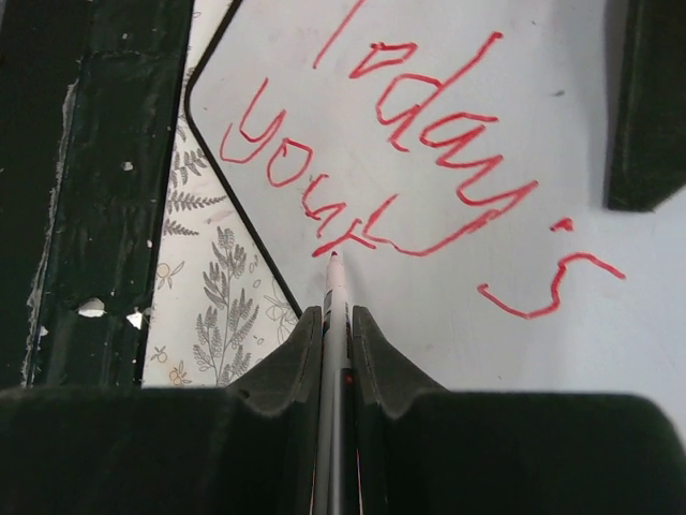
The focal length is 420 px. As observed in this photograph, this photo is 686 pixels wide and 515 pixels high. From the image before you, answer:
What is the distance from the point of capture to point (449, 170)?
0.166 metres

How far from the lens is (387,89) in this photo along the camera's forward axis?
0.572ft

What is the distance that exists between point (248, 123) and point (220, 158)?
3.5 cm

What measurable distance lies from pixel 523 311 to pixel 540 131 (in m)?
0.068

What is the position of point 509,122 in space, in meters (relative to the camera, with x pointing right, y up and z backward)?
(0.059, 0.049, -0.148)

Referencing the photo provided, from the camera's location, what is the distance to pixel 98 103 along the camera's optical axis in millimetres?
270

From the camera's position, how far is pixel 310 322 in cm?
12.4

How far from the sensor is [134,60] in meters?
0.274

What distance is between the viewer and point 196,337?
25.1 cm

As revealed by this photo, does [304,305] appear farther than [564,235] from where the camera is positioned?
Yes

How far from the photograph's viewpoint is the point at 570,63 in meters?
0.132

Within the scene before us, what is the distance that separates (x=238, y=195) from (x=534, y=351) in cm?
18.0

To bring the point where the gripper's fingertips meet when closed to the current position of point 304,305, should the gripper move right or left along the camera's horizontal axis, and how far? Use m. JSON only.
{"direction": "left", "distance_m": 0.020}

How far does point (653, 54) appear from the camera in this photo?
0.116 metres

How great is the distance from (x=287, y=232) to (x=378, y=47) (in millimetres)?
104

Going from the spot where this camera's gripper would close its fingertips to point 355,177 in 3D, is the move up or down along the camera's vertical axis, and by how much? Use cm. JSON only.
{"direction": "up", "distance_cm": 5.8}

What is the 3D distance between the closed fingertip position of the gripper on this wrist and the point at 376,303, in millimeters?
59

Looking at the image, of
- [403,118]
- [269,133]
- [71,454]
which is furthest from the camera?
[269,133]

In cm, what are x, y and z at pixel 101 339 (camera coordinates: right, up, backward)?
(-14.7, -4.7, -25.4)

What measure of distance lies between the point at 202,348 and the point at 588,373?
20.0cm

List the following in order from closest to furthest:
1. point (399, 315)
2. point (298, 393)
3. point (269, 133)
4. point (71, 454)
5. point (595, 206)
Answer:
1. point (71, 454)
2. point (298, 393)
3. point (595, 206)
4. point (399, 315)
5. point (269, 133)

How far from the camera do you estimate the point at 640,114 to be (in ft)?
0.399

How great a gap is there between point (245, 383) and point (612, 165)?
12.7 centimetres

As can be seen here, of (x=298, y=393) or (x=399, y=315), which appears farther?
(x=399, y=315)

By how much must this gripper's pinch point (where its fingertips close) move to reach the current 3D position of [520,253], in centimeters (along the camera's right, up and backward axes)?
(6.8, 2.2, -0.9)

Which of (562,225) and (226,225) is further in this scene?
(226,225)

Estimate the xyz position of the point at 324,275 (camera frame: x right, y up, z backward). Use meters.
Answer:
(-0.010, -0.007, -0.223)
